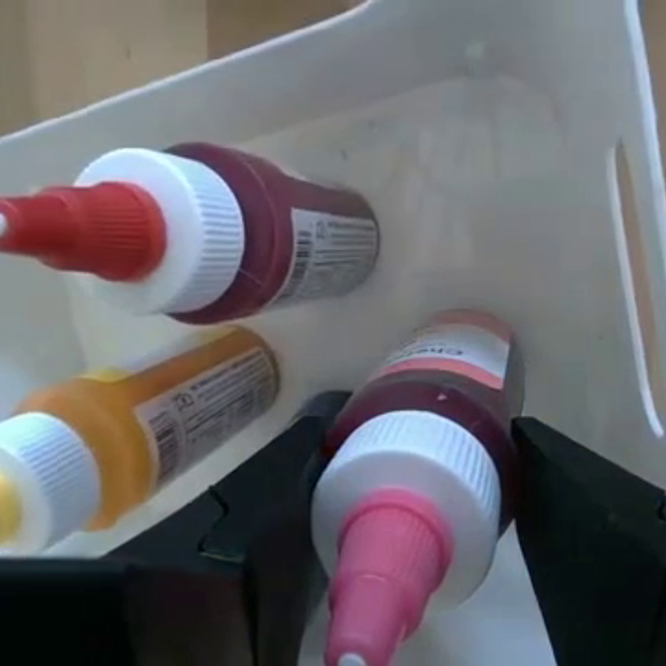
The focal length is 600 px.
To be at the yellow-capped bottle at (78, 454), must the pink-capped bottle at (420, 483) go farther from the camera or closer to it?
farther
which direction does the pink-capped bottle at (420, 483) need to be dragged to reach the yellow-capped bottle at (78, 454), right or left?
left
Should the red-capped bottle at (206, 226) go left or right, in this view, to end up in line with the gripper?
right
In the frame, which way do you look from the red-capped bottle at (206, 226) to find the pink-capped bottle at (420, 483): down or up?
down
Assuming the yellow-capped bottle at (78, 454) stays put, should the red-capped bottle at (206, 226) be carried down or up in the picture to reach it?
down
